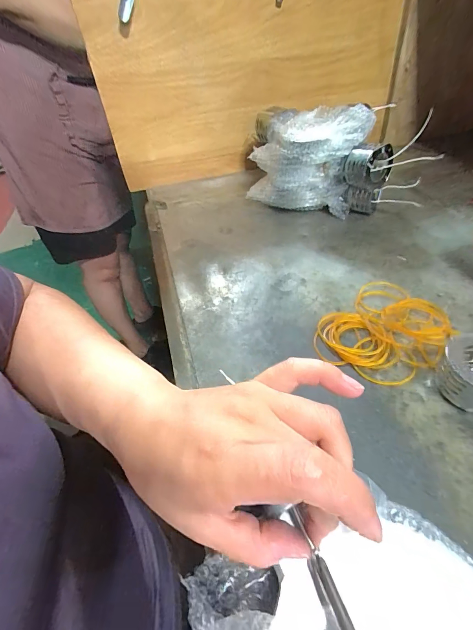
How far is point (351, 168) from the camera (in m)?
0.413
